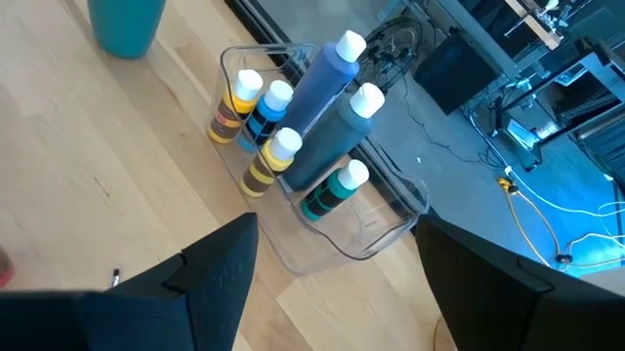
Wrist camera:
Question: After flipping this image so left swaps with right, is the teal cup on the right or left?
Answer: right

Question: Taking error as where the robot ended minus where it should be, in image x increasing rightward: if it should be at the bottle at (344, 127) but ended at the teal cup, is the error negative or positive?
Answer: negative

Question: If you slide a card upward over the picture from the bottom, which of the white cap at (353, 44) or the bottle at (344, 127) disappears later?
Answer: the white cap

